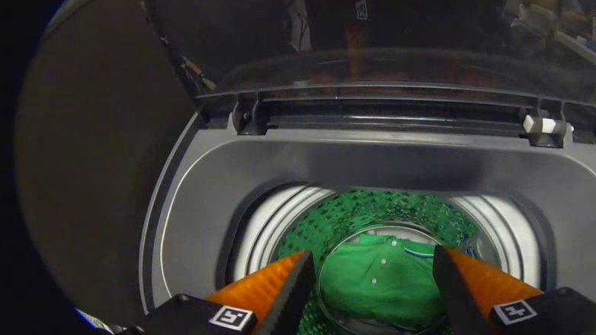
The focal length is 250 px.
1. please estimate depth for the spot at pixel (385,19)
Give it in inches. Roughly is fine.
about 5 inches
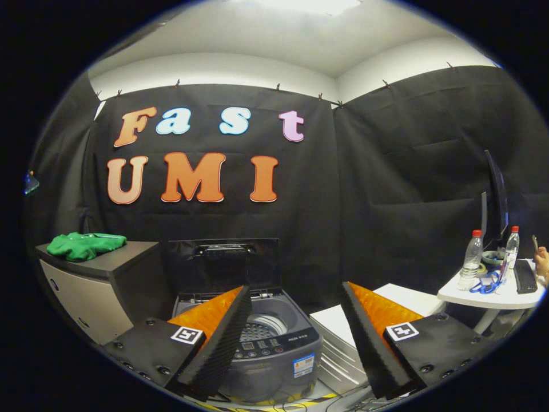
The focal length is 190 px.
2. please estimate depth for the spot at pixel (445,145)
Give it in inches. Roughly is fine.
about 27 inches
